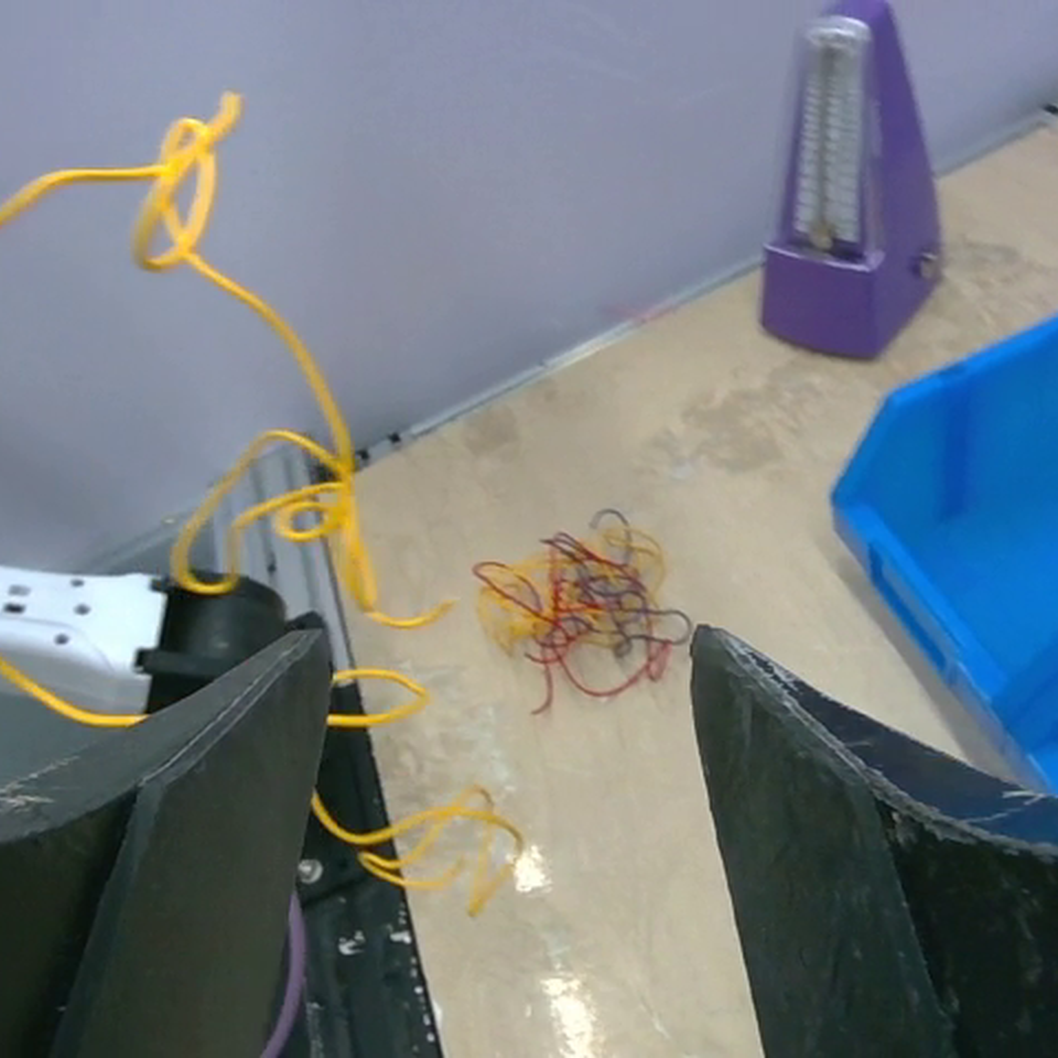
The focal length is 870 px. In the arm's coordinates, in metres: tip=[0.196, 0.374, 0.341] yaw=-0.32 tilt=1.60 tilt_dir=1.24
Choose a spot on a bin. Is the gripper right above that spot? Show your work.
Bin: at (1026, 508)
Where the gripper would land: (758, 1042)
Offset right in the picture: about 0.196 m
Offset up in the picture: about 0.247 m
Picture right, in the arm's axes = (cos(yaw), sin(yaw)) = (cos(-0.32), sin(-0.32)) = (0.949, -0.315)
Picture up, in the arm's axes = (-sin(yaw), cos(yaw)) = (0.315, 0.949)
Move = offset right * picture right + offset up * picture up = 0.196 * (0.949, -0.315) + 0.247 * (0.315, 0.949) = (0.264, 0.173) m
New position = tip + move = (0.196, 0.374) + (0.264, 0.173) = (0.460, 0.547) m
Length of the move = sqrt(0.264^2 + 0.173^2) = 0.316 m
Lined up (within 0.02 m)? 0.316 >= 0.02, so no
